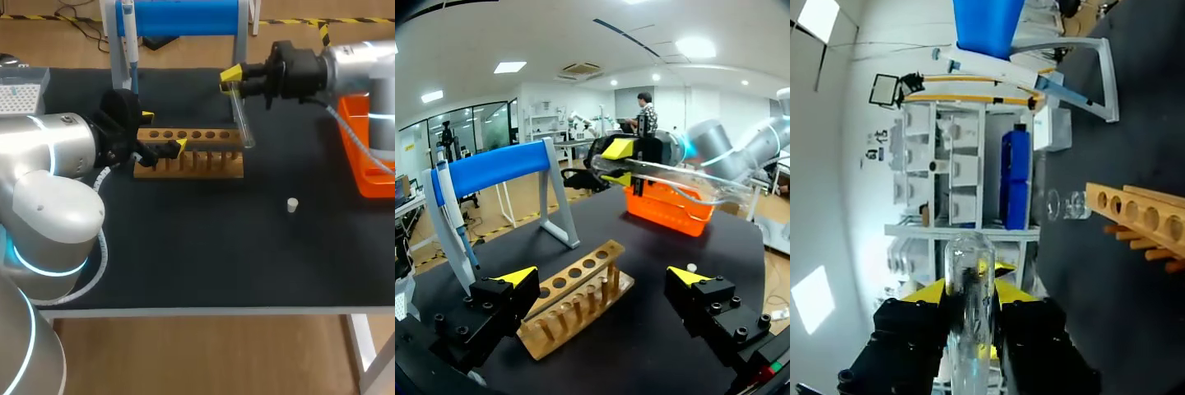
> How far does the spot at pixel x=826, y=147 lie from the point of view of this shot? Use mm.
1936 millimetres.
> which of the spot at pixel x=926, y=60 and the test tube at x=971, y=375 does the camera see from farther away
The spot at pixel x=926, y=60.
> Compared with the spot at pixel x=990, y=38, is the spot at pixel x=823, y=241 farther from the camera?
Yes.
